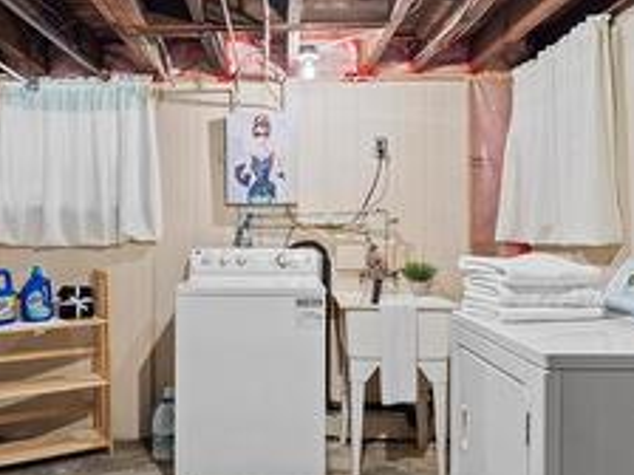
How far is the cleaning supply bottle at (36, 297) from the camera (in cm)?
347.7
